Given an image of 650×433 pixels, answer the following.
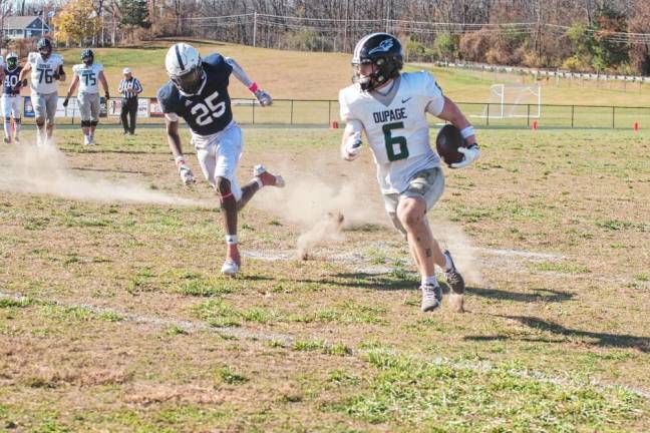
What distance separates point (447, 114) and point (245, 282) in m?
2.31

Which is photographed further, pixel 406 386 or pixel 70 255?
pixel 70 255

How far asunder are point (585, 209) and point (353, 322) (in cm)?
764

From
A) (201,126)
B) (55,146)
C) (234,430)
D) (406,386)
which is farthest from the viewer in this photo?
(55,146)

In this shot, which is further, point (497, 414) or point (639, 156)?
point (639, 156)

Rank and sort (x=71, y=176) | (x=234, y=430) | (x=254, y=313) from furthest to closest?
(x=71, y=176) > (x=254, y=313) > (x=234, y=430)

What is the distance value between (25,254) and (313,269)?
2.74 meters

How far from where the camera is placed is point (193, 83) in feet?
28.7

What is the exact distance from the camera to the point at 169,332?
248 inches

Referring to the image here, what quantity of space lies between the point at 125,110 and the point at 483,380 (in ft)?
82.2

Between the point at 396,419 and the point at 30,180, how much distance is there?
40.0 ft

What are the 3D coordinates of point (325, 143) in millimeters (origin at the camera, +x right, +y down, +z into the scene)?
(14, -2023, 26703)

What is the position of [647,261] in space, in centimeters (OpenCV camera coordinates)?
(329, 46, 979)

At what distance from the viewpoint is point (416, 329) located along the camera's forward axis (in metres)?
6.68

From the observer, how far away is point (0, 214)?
11742 millimetres

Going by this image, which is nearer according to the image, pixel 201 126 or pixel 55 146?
pixel 201 126

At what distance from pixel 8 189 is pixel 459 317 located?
9.28m

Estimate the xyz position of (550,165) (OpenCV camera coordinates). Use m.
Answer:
(4.81, -1.08, 20.48)

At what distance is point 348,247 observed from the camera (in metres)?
10.3

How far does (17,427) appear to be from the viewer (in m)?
4.35

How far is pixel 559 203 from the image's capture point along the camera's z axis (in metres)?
14.2

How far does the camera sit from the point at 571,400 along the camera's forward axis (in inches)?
196

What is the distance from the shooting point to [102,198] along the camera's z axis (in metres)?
13.7
